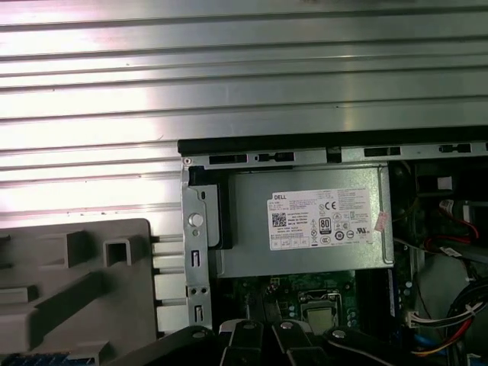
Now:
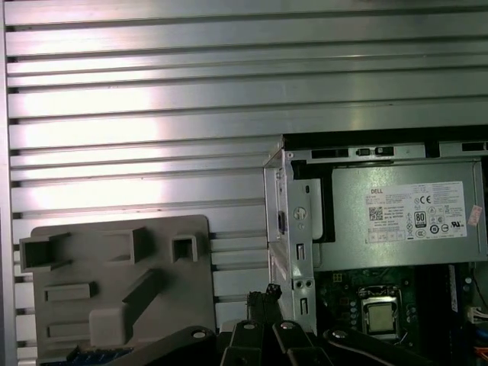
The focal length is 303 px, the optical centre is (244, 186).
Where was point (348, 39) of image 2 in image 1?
[292, 41]
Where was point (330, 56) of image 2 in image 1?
[274, 59]
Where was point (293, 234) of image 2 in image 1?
[189, 241]
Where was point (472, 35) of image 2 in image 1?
[417, 38]
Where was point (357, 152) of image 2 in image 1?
[256, 158]
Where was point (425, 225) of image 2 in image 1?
[329, 231]
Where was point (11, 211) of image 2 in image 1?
out of view
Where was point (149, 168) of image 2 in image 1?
[92, 171]
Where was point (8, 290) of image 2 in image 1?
out of view
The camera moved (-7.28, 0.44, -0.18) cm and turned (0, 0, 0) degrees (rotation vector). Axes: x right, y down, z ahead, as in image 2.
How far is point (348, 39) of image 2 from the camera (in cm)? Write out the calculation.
Match in image 1: (292, 41)
Lens distortion: small
Without the rotation = (292, 41) rotated by (0, 0, 0) degrees = (292, 41)
Parallax in x = 292 − 348 = -56 px
Pixels from centre = 292 − 244 = 48 px
Depth = (focal length × move right − pixels from centre × move ahead) ÷ parallax = (303 × (-7.28) − 48 × (-0.18)) ÷ (-56) = (-2205.84 − (-8.64)) ÷ (-56) = -2197.2 ÷ (-56) = 39.2 cm
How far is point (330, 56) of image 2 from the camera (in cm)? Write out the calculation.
Match in image 1: (274, 59)
Lens distortion: small
Without the rotation = (274, 59) rotated by (0, 0, 0) degrees = (274, 59)
Parallax in x = 274 − 330 = -56 px
Pixels from centre = 274 − 244 = 30 px
Depth = (focal length × move right − pixels from centre × move ahead) ÷ parallax = (303 × (-7.28) − 30 × (-0.18)) ÷ (-56) = (-2205.84 − (-5.4)) ÷ (-56) = -2200.44 ÷ (-56) = 39.3 cm
